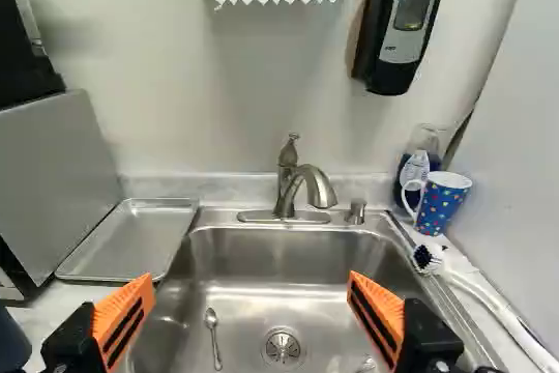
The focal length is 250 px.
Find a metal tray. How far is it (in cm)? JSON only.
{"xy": [137, 240], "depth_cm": 62.2}
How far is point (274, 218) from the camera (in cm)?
68.7
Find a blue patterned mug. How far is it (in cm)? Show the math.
Location: (444, 192)
Edge pixels: (414, 222), (446, 172)
Apparent size = sqrt((446 - 414)**2 + (222 - 172)**2) = 59 px
Actual size ~ 13.9 cm
Distance = focal length * actual size / apparent size = 250 * 13.9 / 59 = 58.9 cm
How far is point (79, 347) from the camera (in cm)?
10.8
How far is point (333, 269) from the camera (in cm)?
70.7
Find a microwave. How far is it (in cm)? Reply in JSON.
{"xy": [9, 185], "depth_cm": 40.1}
